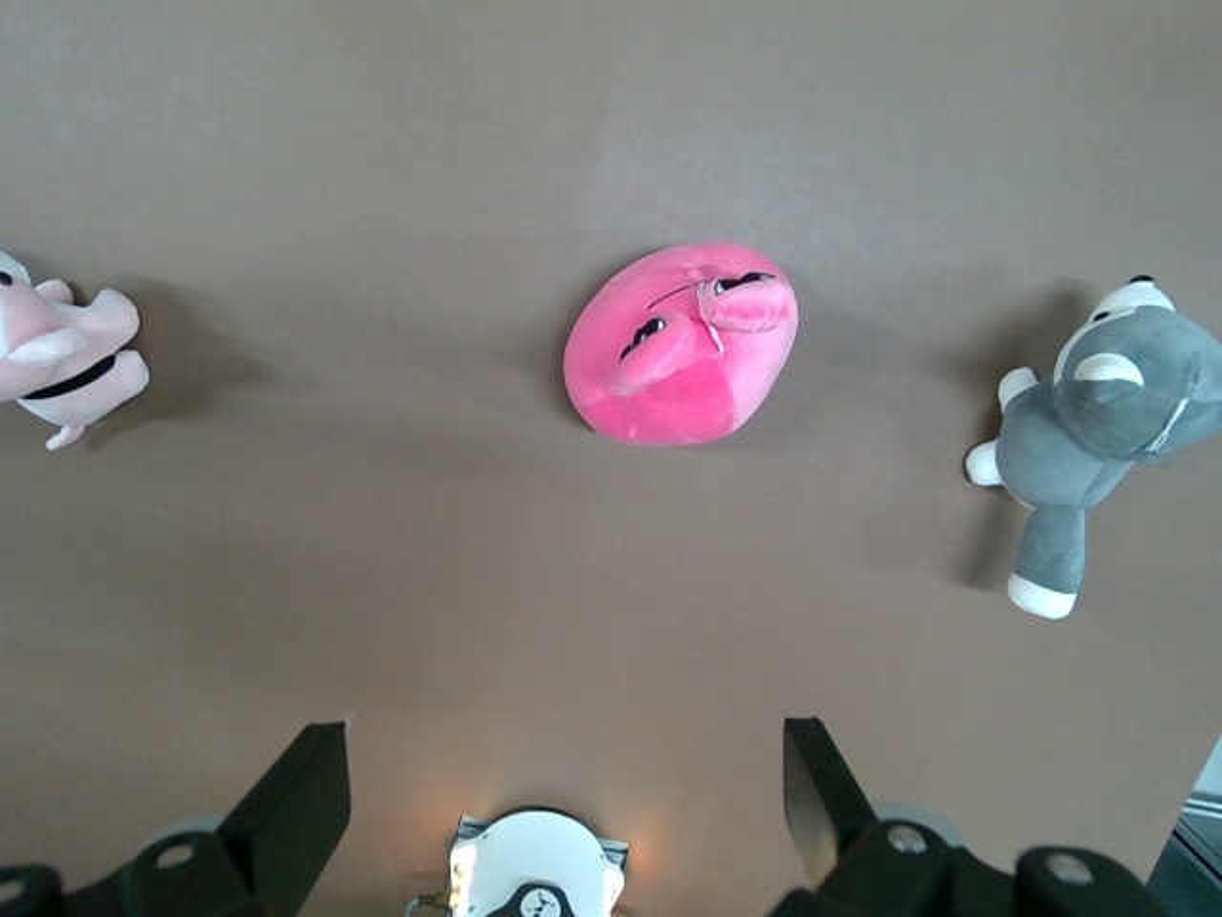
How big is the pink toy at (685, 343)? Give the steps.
Actual size ≈ 17.4 cm
Endpoints: (568, 343), (791, 343)
Apparent size = 791 - 568 = 223 px
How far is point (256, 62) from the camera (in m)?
0.587
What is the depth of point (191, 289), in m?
0.631
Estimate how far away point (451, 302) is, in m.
0.641
